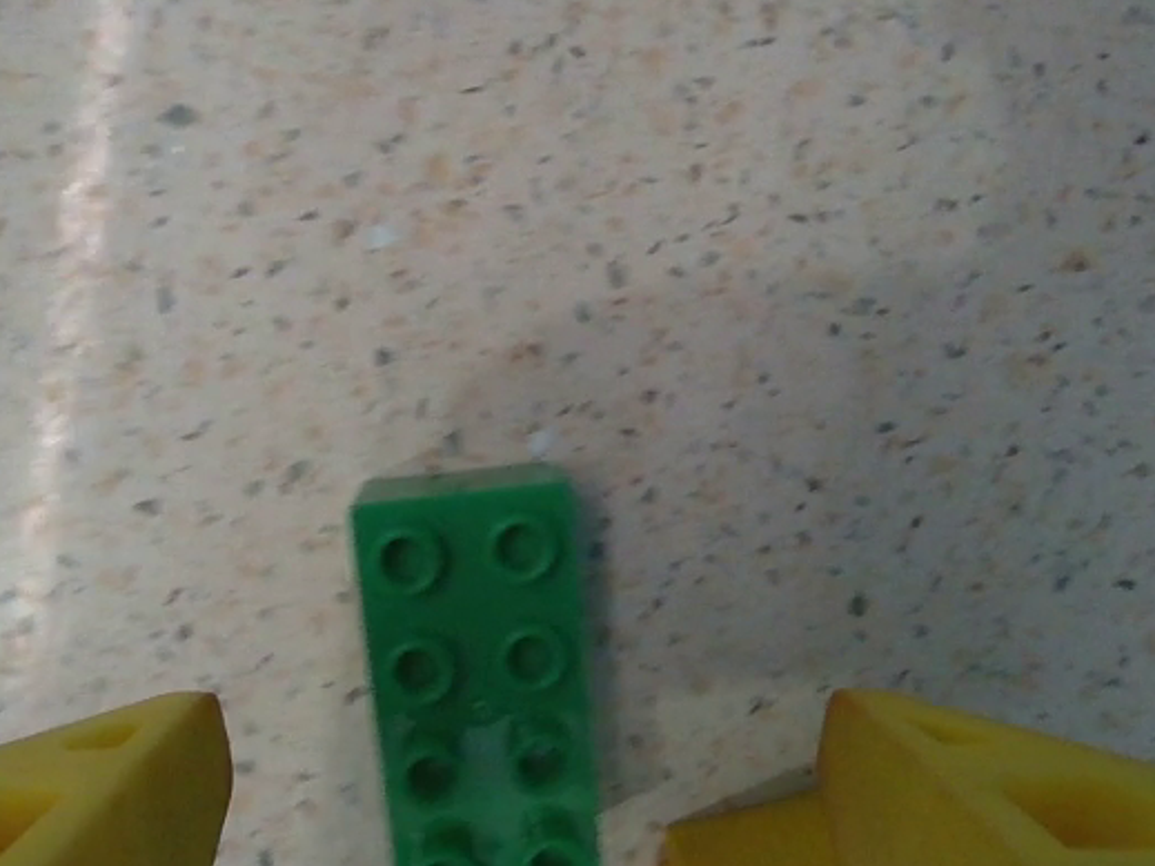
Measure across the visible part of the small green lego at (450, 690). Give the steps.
Real span ≈ 3.1 cm
Edges: (374, 698), (587, 676)
Span in pixels = sqrt((587 - 374)^2 + (698 - 676)^2) = 214 px
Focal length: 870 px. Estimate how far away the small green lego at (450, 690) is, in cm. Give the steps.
Distance from the camera = focal length * real span / span in pixels = 870 * 3.1 / 214 = 12.6 cm
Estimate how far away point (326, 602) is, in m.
0.143
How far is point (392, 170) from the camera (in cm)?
13.6
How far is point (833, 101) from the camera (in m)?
0.139
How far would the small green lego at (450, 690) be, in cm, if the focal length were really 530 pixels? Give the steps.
Distance from the camera = focal length * real span / span in pixels = 530 * 3.1 / 214 = 7.7 cm
